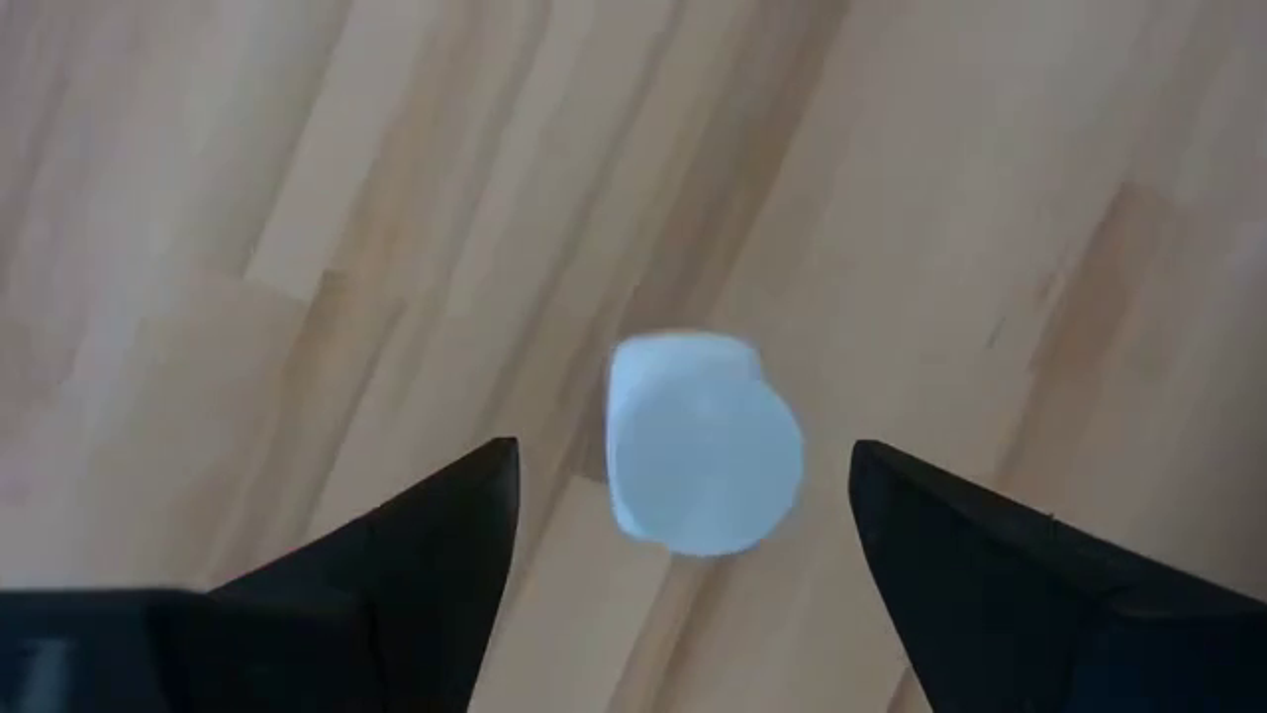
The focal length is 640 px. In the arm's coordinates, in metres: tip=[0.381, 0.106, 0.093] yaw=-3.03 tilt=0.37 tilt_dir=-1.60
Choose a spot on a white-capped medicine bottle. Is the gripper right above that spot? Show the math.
White-capped medicine bottle: pixel (705, 440)
Spot straight below the gripper: (684, 460)
Offset right in the image: about 0.005 m
Offset up in the image: about 0.005 m
Image right, in the arm's axes = (cos(yaw), sin(yaw)) = (cos(-3.03), sin(-3.03)) = (-0.994, -0.111)
Image up, in the arm's axes = (-sin(yaw), cos(yaw)) = (0.111, -0.994)
Move = offset right * image right + offset up * image up = 0.005 * (-0.994, -0.111) + 0.005 * (0.111, -0.994) = (-0.004, -0.006) m
Target = tip + move = (0.381, 0.106) + (-0.004, -0.006) = (0.377, 0.100) m
Length of the move = sqrt((-0.004)^2 + (-0.006)^2) = 0.007 m
Lined up (within 0.02 m)? 0.007 < 0.02, so yes
